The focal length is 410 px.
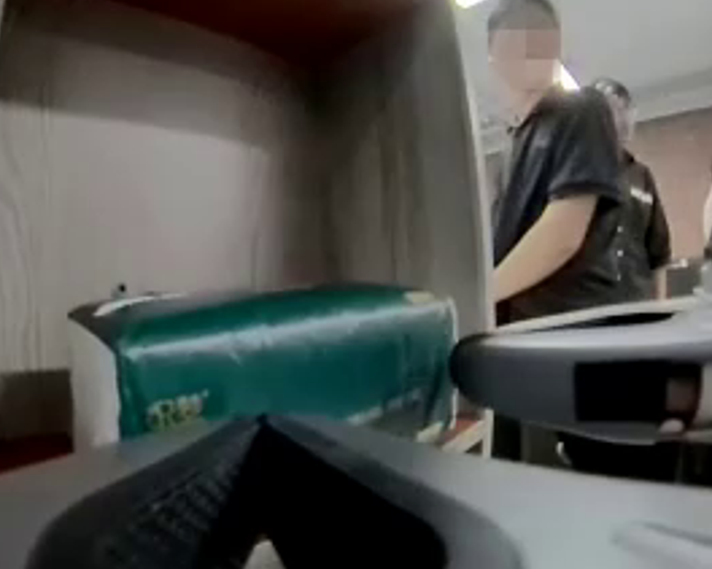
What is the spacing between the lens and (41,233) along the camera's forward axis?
0.556 ft

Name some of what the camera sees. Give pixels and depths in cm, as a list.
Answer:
- green pack (252, 360): 11.6 cm

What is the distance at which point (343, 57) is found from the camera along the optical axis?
0.297 metres

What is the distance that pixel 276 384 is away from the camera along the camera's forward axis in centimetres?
12.1

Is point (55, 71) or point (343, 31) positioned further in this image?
point (343, 31)

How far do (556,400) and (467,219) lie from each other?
0.134 metres

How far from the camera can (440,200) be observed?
0.255 meters

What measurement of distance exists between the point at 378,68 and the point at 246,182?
5.07 inches

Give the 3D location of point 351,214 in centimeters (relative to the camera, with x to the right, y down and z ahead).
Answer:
(-0.2, -5.2, 30.5)

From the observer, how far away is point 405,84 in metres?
0.264

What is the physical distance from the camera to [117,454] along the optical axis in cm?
7.8

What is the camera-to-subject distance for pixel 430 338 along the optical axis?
17.8cm

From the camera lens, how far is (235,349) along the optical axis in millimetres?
112

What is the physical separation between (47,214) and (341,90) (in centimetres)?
23.5

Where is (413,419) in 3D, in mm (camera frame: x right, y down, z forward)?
(25, 56, 172)

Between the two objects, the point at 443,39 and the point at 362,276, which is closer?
the point at 443,39

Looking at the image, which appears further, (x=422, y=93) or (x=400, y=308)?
(x=422, y=93)

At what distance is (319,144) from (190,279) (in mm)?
158
